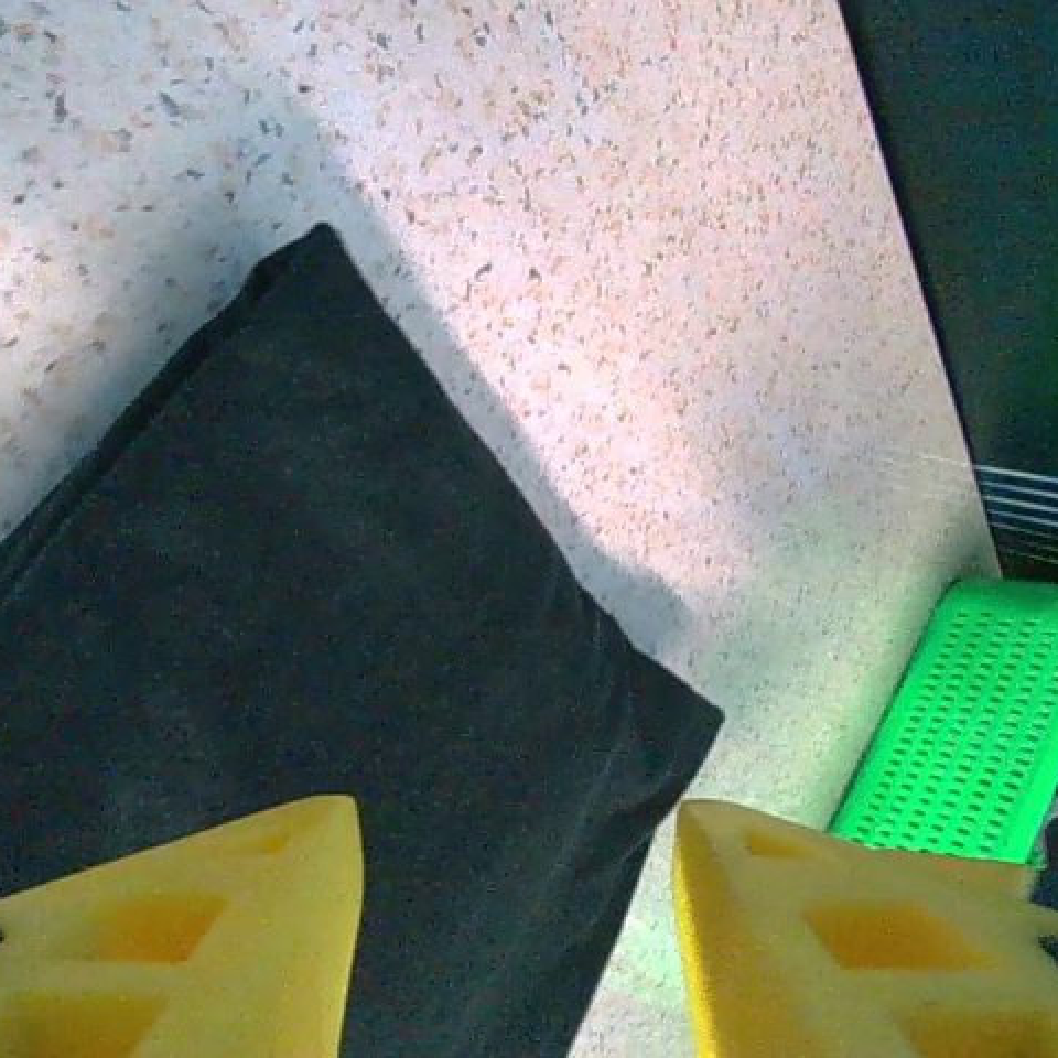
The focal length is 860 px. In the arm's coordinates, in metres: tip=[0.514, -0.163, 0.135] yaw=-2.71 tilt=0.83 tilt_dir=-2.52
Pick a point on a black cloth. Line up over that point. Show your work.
Black cloth: at (292, 589)
Going straight down, the gripper lands at: (103, 574)
Error right in the image: about 0.040 m
Error up in the image: about -0.014 m
Image right, in the arm's axes = (cos(yaw), sin(yaw)) = (cos(-2.71), sin(-2.71)) = (-0.908, -0.418)
Image up, in the arm's axes = (-sin(yaw), cos(yaw)) = (0.418, -0.908)
Move = error right * image right + error up * image up = 0.040 * (-0.908, -0.418) + (-0.014) * (0.418, -0.908) = (-0.042, -0.004) m
New position = tip + move = (0.514, -0.163) + (-0.042, -0.004) = (0.472, -0.167) m
Distance to move = sqrt((-0.042)^2 + (-0.004)^2) = 0.042 m
Already lined up (within 0.02 m)? 0.042 >= 0.02, so no
